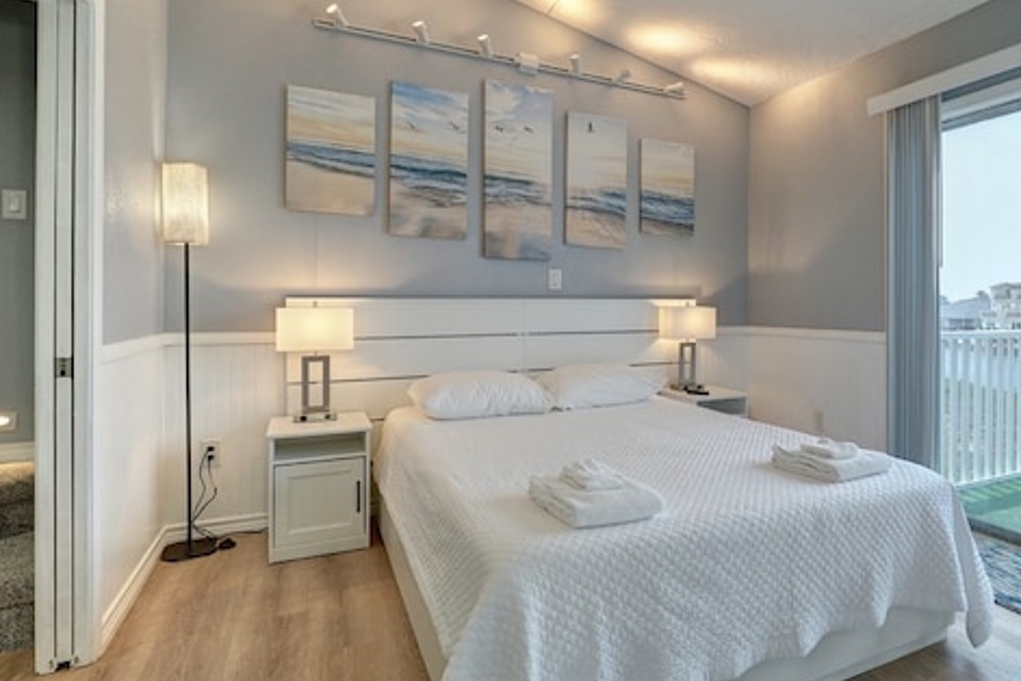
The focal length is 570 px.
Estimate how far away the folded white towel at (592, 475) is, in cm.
155.9
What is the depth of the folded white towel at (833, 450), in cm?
191.4
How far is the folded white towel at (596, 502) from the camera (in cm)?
146.3
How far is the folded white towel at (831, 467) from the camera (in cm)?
184.5
